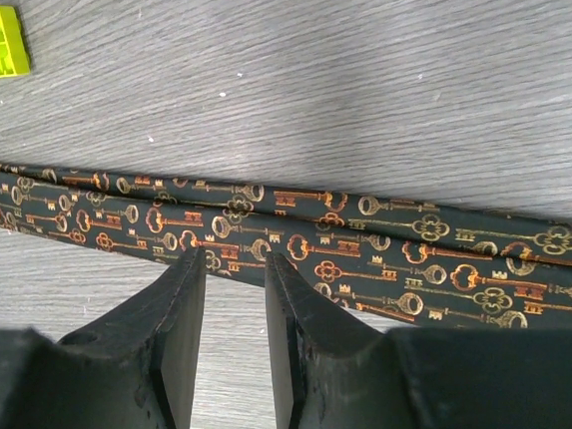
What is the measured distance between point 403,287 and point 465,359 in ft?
0.504

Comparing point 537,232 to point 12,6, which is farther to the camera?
point 12,6

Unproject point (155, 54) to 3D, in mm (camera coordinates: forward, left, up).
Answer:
(186, 59, 72)

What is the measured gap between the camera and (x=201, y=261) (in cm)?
13.1

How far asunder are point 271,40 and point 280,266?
0.315 feet

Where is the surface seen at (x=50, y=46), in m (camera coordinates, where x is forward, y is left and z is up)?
(0.201, 0.117, 0.084)

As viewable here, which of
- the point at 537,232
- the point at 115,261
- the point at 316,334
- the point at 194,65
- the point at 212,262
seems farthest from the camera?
the point at 115,261

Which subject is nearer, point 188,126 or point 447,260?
point 447,260

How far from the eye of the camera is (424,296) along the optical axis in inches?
7.13

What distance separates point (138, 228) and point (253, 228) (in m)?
0.064

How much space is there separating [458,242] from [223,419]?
177 millimetres

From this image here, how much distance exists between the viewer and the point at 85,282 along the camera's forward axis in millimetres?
255

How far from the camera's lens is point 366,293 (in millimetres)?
189

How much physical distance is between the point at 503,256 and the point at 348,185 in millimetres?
63

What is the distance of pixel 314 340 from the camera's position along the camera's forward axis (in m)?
0.071

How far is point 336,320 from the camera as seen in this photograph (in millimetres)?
86

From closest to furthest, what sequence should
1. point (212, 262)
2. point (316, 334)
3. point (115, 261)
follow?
point (316, 334)
point (212, 262)
point (115, 261)

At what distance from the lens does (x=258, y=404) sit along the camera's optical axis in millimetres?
245

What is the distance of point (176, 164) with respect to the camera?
204 millimetres

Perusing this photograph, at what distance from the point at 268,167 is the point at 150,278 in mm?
100

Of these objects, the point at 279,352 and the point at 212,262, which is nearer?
the point at 279,352

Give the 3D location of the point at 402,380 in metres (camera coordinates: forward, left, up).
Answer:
(0.034, -0.009, -0.013)

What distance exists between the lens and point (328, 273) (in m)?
0.191
